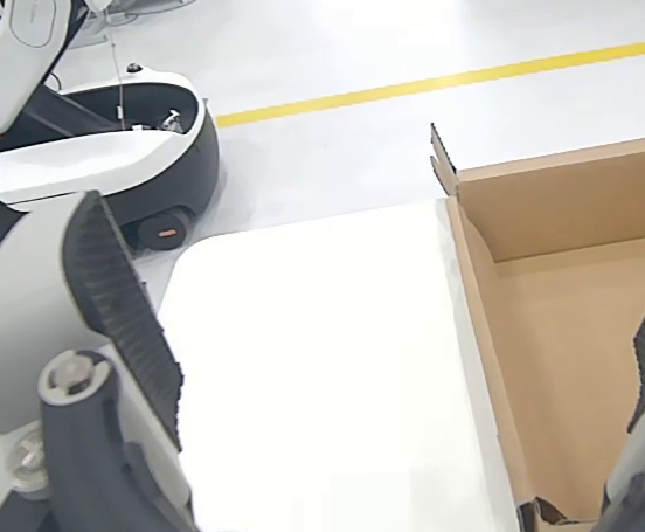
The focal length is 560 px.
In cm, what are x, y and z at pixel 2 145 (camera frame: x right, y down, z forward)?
(-89.8, -33.9, 163.2)

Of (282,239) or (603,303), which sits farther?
(282,239)

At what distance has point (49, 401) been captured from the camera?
88 millimetres

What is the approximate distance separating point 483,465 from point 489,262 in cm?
13.5

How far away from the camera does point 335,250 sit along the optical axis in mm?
465

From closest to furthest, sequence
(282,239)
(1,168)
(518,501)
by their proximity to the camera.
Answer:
(518,501)
(282,239)
(1,168)

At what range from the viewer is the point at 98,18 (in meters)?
3.511

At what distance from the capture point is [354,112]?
1992 mm

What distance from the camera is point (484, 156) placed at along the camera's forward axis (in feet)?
5.435

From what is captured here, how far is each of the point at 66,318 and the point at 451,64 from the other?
2.197 m

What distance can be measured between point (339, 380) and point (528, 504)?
0.176m

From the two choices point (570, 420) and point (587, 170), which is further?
point (587, 170)

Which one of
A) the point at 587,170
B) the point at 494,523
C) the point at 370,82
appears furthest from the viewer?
the point at 370,82

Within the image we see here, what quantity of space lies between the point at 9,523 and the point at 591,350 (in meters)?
0.325

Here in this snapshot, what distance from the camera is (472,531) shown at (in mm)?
297

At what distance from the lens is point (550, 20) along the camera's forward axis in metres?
2.130

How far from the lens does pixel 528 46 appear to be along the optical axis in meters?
2.034

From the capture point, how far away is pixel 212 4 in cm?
316.3

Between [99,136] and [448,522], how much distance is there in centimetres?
151.1

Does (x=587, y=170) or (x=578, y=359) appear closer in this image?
(x=578, y=359)

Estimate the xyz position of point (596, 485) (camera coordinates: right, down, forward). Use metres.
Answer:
(0.140, 0.114, 0.279)

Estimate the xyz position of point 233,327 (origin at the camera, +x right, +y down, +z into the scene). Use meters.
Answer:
(-0.066, 0.046, 0.432)
